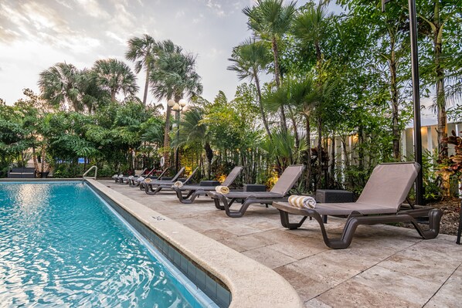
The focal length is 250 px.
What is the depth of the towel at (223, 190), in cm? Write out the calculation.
Opposite edges: (215, 189), (229, 190)
Actual size ≈ 28.4 cm
Apparent size = √((229 − 215)² + (190 − 189)²) = 14 px
Distance from the camera = focal length × actual size / apparent size = 250 × 28.4 / 14 = 507.1 cm
